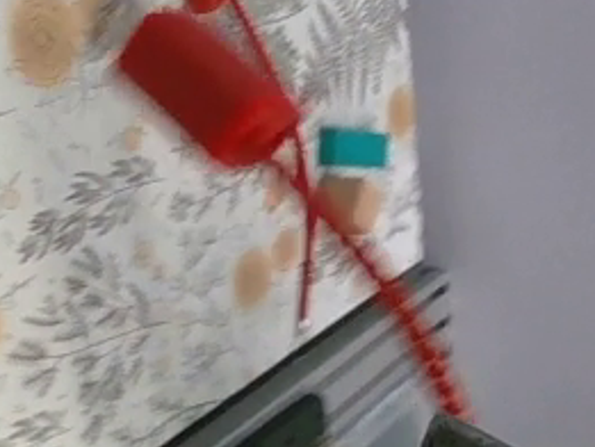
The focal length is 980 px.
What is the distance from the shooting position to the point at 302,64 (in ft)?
2.14

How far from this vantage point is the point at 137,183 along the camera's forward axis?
522 mm

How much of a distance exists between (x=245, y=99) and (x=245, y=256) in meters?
0.14

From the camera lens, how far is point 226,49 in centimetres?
50.8

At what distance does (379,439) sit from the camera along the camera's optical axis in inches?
30.76

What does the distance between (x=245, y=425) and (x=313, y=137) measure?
0.641ft

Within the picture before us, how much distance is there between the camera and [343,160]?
68.3 centimetres

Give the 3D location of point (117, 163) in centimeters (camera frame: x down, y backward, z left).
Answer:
(-3.1, -50.8, 9.5)

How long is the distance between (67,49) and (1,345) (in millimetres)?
147

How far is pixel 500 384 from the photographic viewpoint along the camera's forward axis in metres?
0.87

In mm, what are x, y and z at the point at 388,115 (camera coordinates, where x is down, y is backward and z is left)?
(-78, -754, -63)

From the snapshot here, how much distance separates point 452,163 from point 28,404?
0.46 m

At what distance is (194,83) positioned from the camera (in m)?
0.50

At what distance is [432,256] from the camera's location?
0.86 metres

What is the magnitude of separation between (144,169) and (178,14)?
3.24 inches

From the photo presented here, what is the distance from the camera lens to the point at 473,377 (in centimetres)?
87.8

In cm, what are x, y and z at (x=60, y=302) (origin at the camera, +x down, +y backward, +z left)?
(3.9, -47.8, 11.9)
